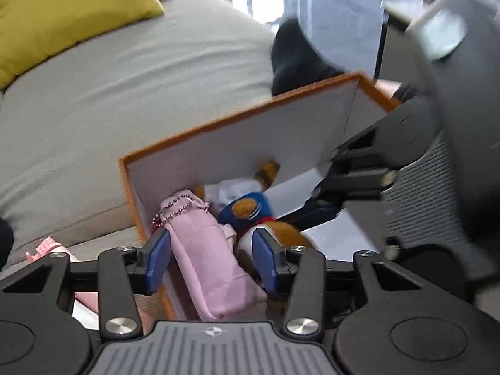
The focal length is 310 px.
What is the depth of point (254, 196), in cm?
23.9
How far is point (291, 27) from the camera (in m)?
0.48
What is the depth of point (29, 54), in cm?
61.1
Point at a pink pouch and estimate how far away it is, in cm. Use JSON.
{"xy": [223, 292], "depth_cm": 16.5}
